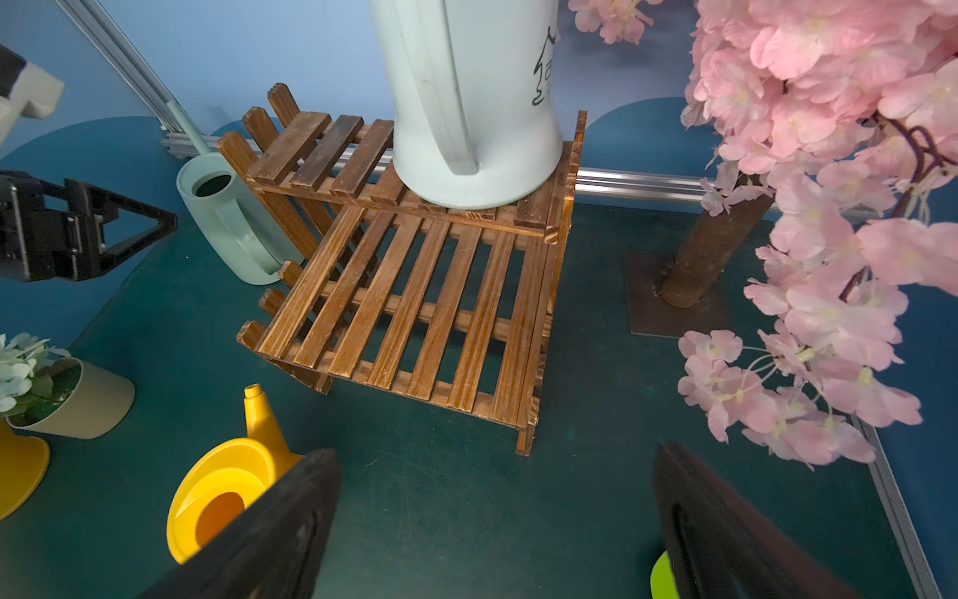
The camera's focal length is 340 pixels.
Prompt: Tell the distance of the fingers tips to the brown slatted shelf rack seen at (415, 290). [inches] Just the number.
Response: 11.8

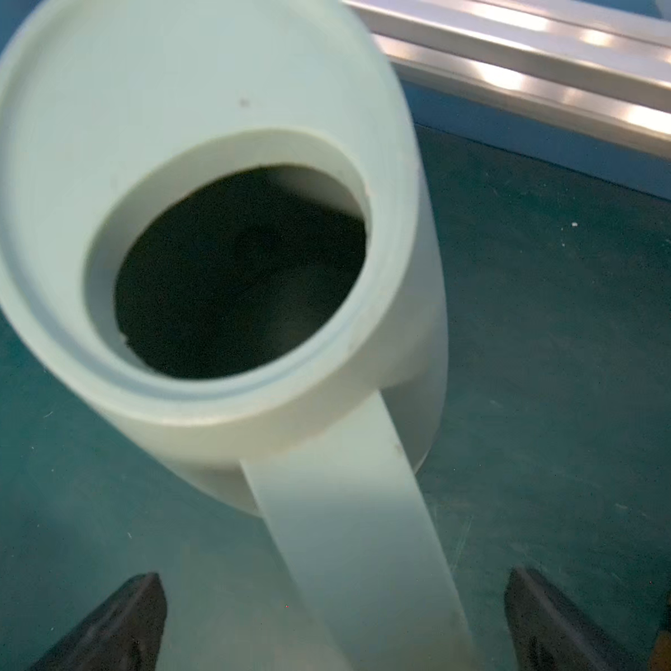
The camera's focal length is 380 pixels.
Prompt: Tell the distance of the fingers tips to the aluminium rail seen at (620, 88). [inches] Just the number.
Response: 9.1

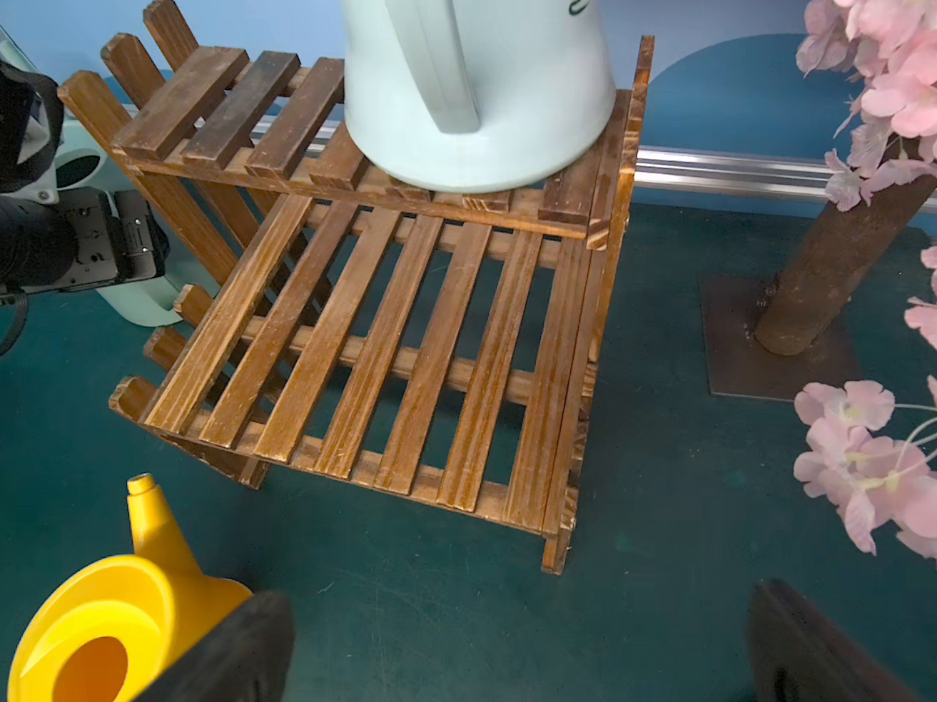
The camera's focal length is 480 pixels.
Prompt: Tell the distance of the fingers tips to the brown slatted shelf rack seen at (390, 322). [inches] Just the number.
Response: 11.3

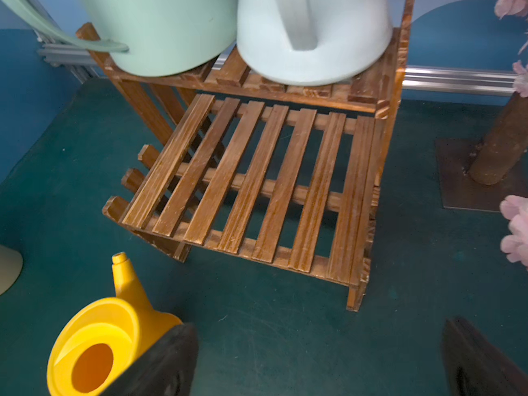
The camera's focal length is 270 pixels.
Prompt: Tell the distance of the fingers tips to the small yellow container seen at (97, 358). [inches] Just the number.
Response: 13.2

